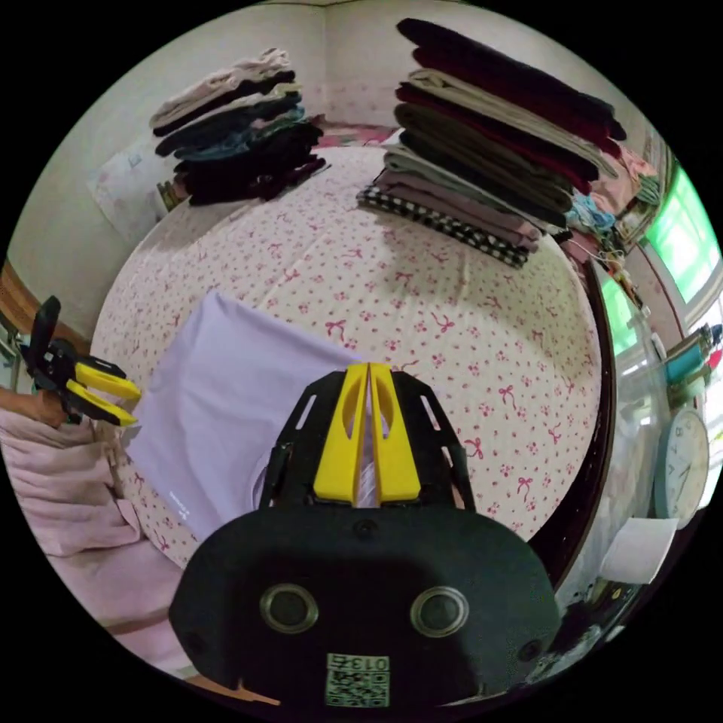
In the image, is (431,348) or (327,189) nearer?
(431,348)

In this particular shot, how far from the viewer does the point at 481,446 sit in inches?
10.30

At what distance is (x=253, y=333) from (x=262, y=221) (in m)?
0.366

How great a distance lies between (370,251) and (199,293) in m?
0.376

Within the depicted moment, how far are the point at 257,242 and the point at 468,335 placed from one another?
501 millimetres

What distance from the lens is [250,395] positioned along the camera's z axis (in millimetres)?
283

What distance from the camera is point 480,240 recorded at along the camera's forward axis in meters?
0.404

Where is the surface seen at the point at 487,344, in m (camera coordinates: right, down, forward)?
(0.215, -0.039, 0.321)

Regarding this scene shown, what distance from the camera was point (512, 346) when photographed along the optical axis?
1.058 ft

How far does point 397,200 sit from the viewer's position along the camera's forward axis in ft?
1.369

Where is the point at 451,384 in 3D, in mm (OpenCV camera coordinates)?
(133, 25, 295)

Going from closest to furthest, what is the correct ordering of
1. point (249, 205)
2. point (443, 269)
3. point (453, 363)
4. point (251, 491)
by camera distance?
point (251, 491)
point (453, 363)
point (443, 269)
point (249, 205)

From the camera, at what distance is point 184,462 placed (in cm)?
24.0

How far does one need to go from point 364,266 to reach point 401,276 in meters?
0.073

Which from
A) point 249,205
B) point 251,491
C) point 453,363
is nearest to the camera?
point 251,491

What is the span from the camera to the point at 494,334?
0.330m

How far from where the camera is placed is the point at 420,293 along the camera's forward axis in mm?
356

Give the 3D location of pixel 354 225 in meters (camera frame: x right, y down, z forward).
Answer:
(-0.018, -0.335, 0.433)

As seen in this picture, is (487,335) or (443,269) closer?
(487,335)

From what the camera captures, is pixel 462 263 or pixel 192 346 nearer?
pixel 192 346

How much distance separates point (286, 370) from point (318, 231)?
0.343 metres

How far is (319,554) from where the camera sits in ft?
0.127

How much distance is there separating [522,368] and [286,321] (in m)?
0.413
